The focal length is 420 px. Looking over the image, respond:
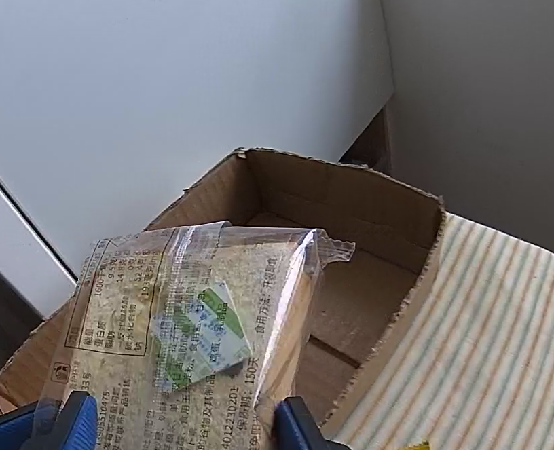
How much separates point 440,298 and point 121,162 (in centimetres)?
25.4

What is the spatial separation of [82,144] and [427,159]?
0.654 meters

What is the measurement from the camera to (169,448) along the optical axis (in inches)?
3.94

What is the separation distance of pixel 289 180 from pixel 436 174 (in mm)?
561

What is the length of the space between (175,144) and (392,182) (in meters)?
0.195

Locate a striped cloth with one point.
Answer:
[552,358]

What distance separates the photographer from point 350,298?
0.267 meters

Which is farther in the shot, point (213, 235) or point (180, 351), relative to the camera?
point (213, 235)

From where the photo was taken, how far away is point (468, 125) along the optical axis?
26.02 inches

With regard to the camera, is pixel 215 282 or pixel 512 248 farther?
pixel 512 248

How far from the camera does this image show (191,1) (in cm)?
32.7

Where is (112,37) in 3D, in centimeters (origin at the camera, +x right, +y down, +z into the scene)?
(-11.4, -14.6, 27.6)

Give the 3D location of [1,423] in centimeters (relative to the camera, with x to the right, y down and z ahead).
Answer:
(-8.9, 6.4, 10.3)

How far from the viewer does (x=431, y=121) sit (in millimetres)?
708

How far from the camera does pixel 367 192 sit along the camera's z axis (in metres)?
0.267

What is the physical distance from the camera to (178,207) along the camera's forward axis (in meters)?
0.283

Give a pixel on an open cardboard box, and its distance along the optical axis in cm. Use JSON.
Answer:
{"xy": [368, 249], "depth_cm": 29.0}

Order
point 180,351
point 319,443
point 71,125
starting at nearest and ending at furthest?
1. point 319,443
2. point 180,351
3. point 71,125

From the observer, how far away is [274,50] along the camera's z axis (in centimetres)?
43.2
